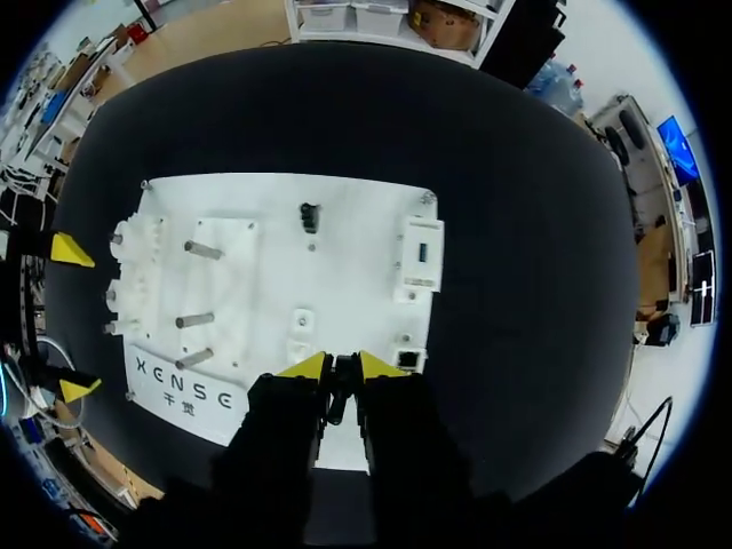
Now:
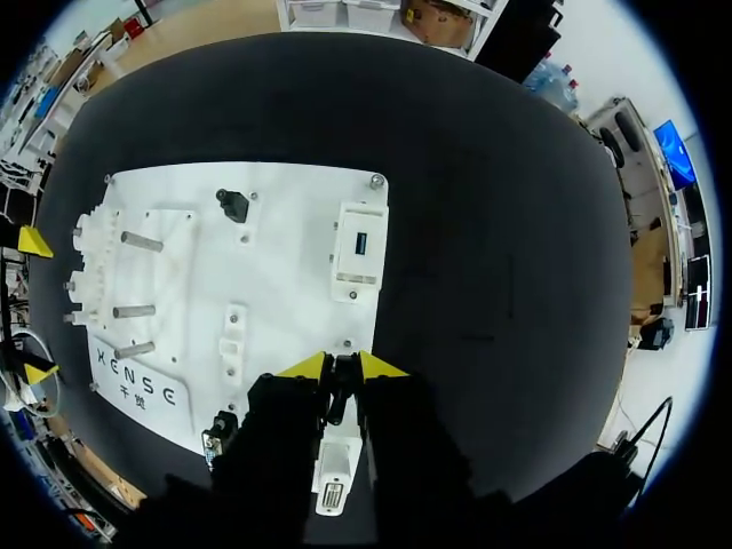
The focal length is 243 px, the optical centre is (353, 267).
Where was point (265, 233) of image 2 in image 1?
[331, 243]
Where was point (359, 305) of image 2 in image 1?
[417, 305]
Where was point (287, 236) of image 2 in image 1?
[352, 245]
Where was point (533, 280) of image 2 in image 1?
[554, 281]
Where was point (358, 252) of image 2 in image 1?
[421, 260]
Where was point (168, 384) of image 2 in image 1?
[225, 389]
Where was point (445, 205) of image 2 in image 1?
[482, 217]
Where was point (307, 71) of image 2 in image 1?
[349, 87]
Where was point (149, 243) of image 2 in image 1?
[211, 251]
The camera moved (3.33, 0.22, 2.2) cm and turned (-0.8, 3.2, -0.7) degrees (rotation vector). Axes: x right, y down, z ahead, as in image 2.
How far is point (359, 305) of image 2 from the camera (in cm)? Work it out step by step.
Same point in image 1: (417, 305)
Lens distortion: small
With the camera's turn undone = (417, 305) rotated by (0.8, -3.2, 0.7) degrees = (402, 302)
Disparity in x = 402 - 359 = 43 px
Pixels from centre = 402 - 353 = 49 px
Depth = (focal length * move right - pixels from centre * move ahead) / disparity = (243 * 3.33 - 49 * 2.2) / 43 = (809.19 - 107.8) / 43 = 701.39 / 43 = 16.3 cm
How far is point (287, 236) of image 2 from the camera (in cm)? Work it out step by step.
Same point in image 1: (352, 245)
Lens distortion: small
With the camera's turn undone = (352, 245) rotated by (0.8, -3.2, 0.7) degrees = (339, 241)
Disparity in x = 339 - 287 = 52 px
Pixels from centre = 339 - 353 = -14 px
Depth = (focal length * move right - pixels from centre * move ahead) / disparity = (243 * 3.33 - (-14) * 2.2) / 52 = (809.19 - (-30.8)) / 52 = 839.99 / 52 = 16.2 cm
